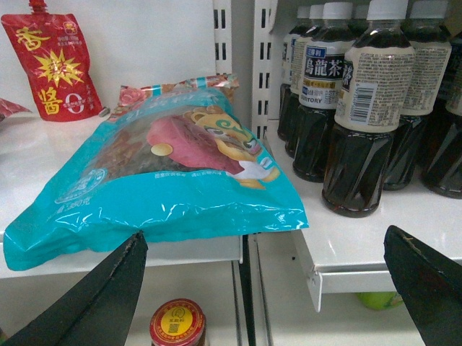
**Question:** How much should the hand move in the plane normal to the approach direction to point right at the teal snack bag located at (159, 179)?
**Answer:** left: 6.8 cm, down: 4.1 cm

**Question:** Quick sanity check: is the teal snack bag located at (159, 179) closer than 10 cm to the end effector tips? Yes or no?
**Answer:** no

